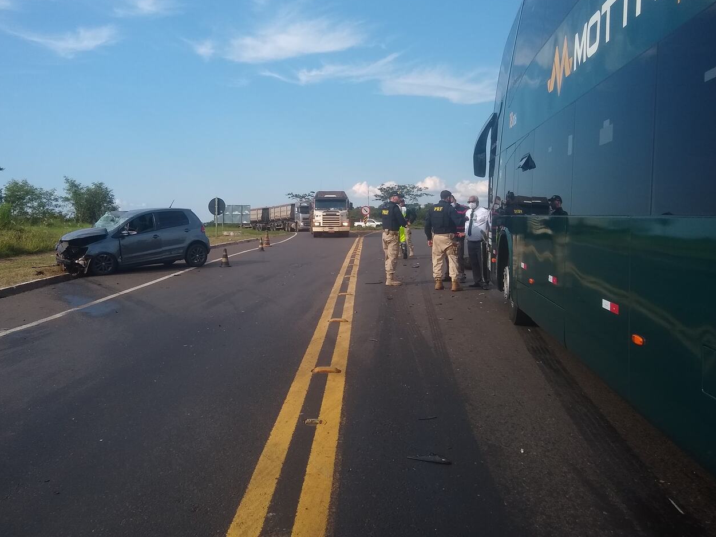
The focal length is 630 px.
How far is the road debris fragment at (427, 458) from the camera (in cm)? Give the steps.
Opposite edges: (408, 456), (451, 462)
Actual size ~ 29.2 cm
Apparent size = sqrt((451 - 408)**2 + (462 - 456)**2) = 43 px
Depth = focal length * actual size / apparent size = 630 * 29.2 / 43 = 427.8 cm
